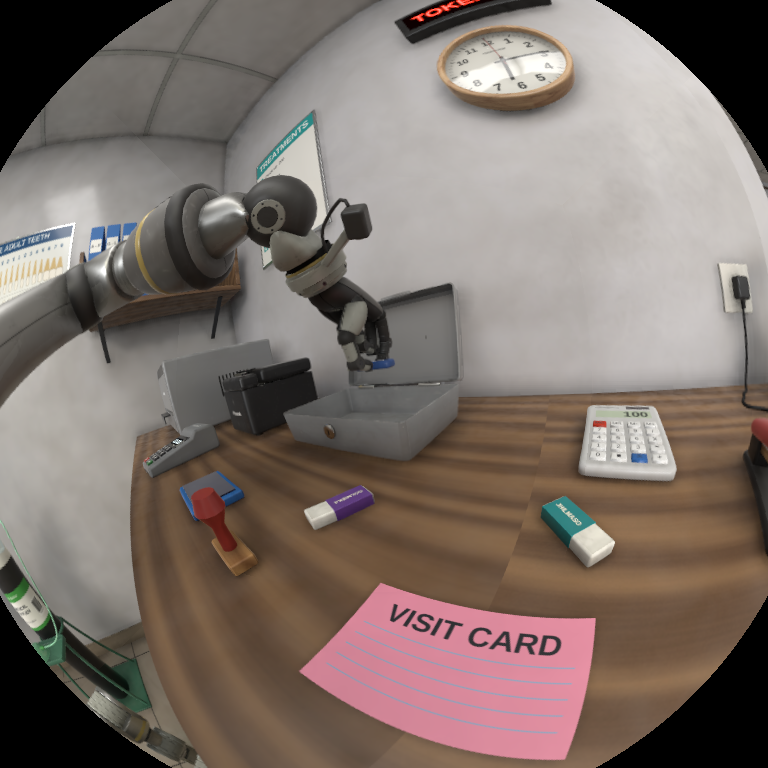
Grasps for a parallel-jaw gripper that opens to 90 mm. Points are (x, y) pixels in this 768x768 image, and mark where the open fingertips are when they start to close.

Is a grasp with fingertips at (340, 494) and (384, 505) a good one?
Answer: Yes

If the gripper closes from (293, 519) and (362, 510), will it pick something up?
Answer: No

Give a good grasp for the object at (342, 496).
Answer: [[301, 528], [379, 494]]

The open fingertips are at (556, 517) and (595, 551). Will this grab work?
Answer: No

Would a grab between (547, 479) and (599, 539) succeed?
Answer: No

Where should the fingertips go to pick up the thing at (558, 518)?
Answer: [[548, 546], [597, 520]]

